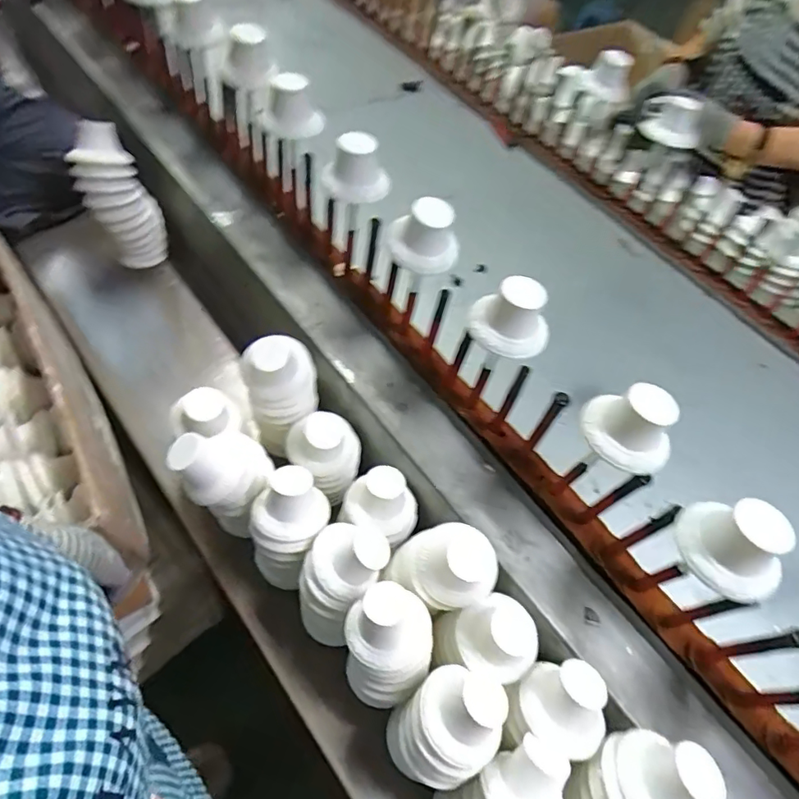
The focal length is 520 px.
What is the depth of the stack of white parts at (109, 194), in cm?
94.5
